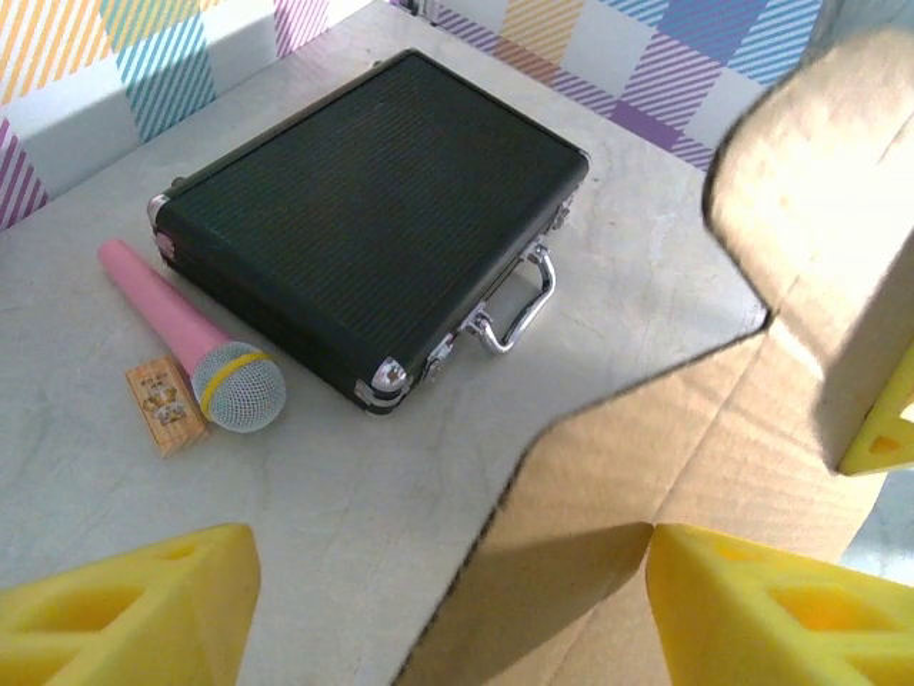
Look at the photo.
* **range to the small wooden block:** 34 centimeters.
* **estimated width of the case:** 24 centimeters.
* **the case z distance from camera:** 38 centimeters.
